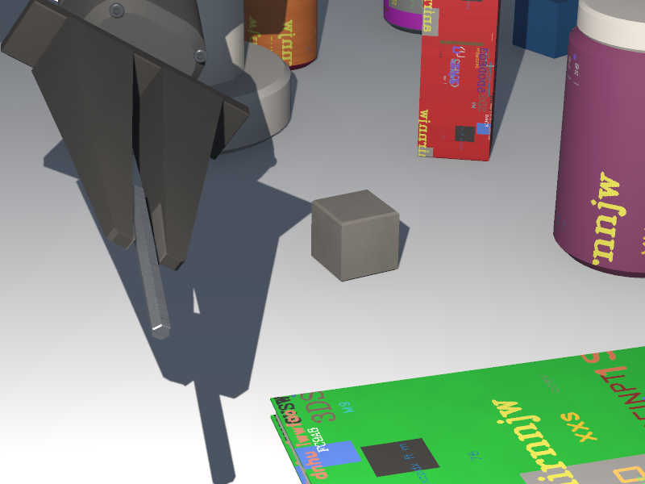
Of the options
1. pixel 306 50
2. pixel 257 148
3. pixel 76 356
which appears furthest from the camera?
pixel 306 50

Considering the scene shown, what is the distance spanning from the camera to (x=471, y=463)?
2.047 ft

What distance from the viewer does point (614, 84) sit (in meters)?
0.753

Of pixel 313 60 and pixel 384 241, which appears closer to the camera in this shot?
pixel 384 241

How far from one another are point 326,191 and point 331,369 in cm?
20.2

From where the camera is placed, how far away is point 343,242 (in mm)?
778

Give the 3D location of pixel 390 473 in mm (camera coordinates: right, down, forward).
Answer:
(27, 92, 617)

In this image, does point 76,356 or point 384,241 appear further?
point 384,241

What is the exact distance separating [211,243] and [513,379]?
8.35 inches

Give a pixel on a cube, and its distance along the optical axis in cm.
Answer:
(355,235), 78.0 cm

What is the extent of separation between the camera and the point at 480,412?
0.659m

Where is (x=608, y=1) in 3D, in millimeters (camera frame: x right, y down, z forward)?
(142, -119, 771)

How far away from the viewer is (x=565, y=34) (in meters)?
1.107

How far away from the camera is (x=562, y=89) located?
1051 millimetres

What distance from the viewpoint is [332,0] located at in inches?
48.53

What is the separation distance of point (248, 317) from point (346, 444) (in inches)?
5.32

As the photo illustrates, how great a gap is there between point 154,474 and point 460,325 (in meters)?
0.187

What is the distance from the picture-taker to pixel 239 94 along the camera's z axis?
934mm
